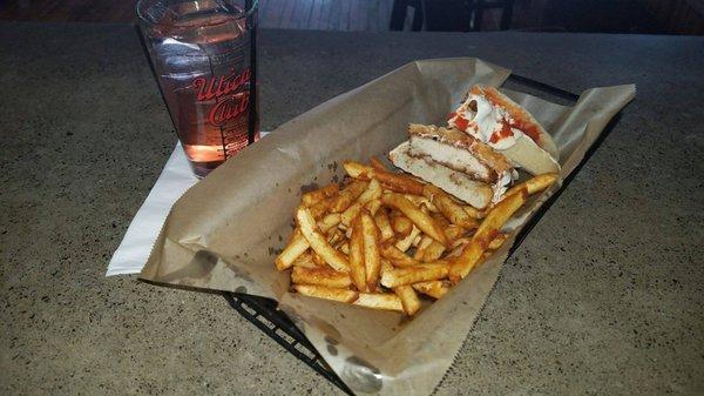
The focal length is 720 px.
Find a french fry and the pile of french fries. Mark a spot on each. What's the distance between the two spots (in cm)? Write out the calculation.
French fry: at (486, 234), depth ≈ 51.9 cm
Pile of french fries: at (391, 239), depth ≈ 54.3 cm
Gap across the image ≈ 6.7 cm
Depth gap = 54.3 − 51.9 = 2.4 cm
Straight-line distance = √(gap across the image² + depth gap²) = √(6.7² + 2.4²) = 7.1 cm
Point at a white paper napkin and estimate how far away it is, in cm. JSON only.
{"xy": [153, 215], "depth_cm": 56.0}
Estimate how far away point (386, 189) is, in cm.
57.5
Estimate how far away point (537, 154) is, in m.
0.609
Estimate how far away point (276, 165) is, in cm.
53.7
